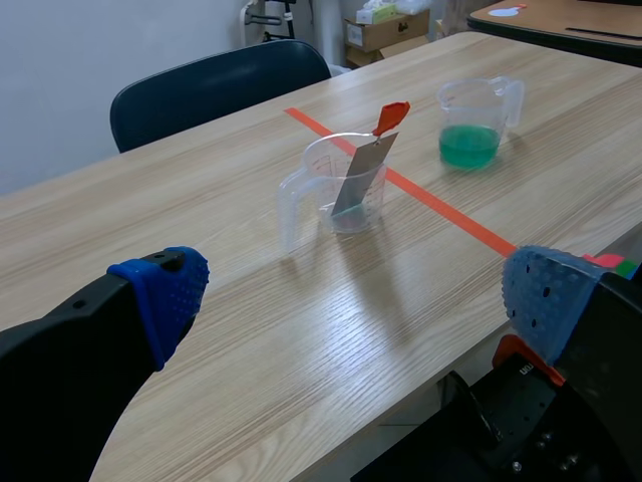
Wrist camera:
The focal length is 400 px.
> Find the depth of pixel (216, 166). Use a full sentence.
The distance from the camera to pixel (216, 166) is 59.3 cm.
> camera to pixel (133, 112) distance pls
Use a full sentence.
Relative to the camera, pixel (133, 112) sits at a depth of 67.3 cm.
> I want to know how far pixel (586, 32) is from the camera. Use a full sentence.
From where the picture was taken, pixel (586, 32) is about 81.2 cm away.
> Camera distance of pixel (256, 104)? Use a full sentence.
The scene depth at pixel (256, 104) is 73.5 cm.
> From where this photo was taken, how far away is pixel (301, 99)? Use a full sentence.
In camera coordinates, pixel (301, 99) has a depth of 73.2 cm.
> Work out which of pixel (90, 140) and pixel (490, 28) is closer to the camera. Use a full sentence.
Out of pixel (90, 140) and pixel (490, 28), closest to the camera is pixel (490, 28).
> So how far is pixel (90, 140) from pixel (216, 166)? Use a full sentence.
A straight line from pixel (90, 140) to pixel (216, 166) would be 104.6 cm long.
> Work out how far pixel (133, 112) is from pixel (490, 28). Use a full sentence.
The 3D distance between pixel (133, 112) and pixel (490, 28) comes to 82.9 cm.
